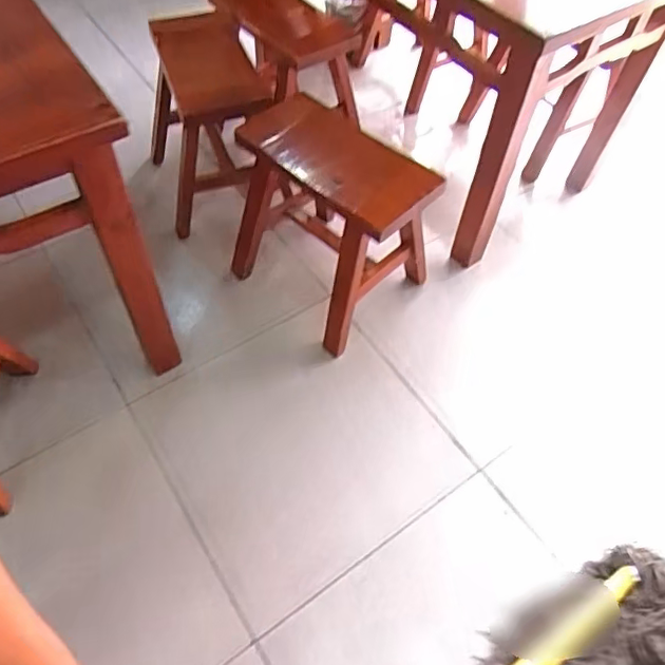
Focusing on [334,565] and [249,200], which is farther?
[249,200]

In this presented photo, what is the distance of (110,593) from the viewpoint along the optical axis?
1230 millimetres

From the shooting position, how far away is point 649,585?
1.21 metres

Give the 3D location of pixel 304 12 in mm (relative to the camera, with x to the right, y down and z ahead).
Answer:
(-81, -934, 1647)

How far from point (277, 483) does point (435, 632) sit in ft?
1.46

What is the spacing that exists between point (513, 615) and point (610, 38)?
1.28 m

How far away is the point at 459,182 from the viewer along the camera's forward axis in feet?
7.21

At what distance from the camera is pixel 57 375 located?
1489mm

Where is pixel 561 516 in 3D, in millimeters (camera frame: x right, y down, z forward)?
(509, 405, 1362)

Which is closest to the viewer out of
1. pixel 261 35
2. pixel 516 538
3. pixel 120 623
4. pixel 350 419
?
pixel 120 623

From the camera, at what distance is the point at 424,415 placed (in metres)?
1.47

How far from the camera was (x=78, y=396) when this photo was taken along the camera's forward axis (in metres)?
1.45

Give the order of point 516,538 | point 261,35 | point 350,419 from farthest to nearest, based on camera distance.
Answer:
point 261,35, point 350,419, point 516,538

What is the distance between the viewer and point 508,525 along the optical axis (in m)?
1.33

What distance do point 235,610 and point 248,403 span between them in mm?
459

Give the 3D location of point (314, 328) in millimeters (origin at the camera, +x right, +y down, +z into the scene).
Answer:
(-49, -13, 1565)

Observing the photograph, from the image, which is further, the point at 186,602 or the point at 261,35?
the point at 261,35

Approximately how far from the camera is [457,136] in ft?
6.80

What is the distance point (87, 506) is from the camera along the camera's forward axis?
1.32 meters

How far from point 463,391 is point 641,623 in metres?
0.58

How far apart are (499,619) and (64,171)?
115.7 centimetres

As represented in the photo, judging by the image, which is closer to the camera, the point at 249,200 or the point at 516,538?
the point at 516,538

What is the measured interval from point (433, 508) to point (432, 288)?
0.59 meters
